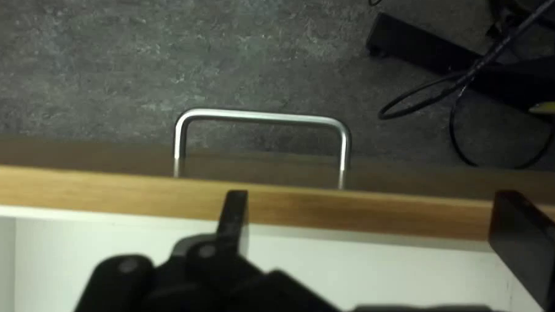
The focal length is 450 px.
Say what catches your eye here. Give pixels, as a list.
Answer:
- bent silver metal handle [263,116]

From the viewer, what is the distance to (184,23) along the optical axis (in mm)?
1025

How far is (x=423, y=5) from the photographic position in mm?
1017

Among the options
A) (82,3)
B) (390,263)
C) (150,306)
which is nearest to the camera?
(150,306)

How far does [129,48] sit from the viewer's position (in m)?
1.029

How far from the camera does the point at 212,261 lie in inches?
4.40

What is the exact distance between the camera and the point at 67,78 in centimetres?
103.5

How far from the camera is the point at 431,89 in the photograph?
1.032 meters

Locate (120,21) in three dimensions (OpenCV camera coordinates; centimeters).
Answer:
(-35.6, -30.7, 102.2)

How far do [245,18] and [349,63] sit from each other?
0.261 meters

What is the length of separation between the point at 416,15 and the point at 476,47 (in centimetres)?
15.4

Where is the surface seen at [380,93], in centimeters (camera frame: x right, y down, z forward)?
(24.0, -14.5, 103.9)

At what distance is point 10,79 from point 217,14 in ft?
1.631

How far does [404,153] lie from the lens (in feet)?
3.445

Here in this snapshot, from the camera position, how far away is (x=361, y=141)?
41.40 inches

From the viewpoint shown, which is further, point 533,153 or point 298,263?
point 533,153

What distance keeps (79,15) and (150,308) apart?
1.066m

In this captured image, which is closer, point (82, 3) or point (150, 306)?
point (150, 306)
